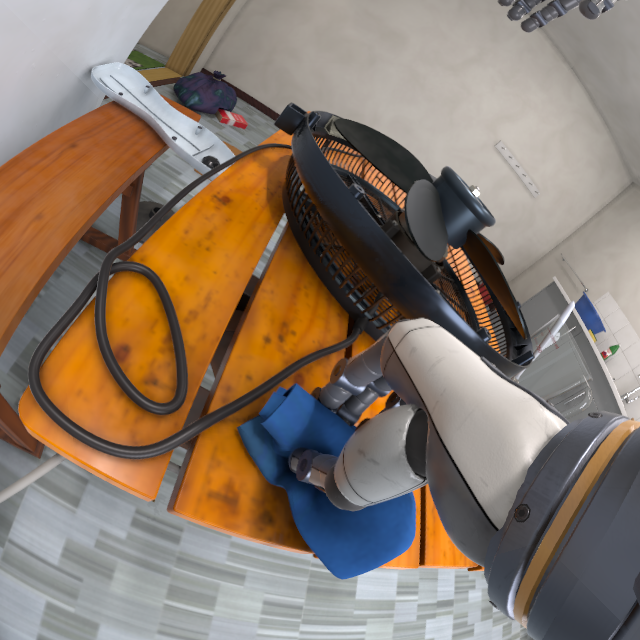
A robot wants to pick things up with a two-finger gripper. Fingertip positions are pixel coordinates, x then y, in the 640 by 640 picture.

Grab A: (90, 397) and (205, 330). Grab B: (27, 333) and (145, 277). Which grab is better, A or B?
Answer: A

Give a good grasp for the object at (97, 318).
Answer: [[82, 330], [191, 335]]

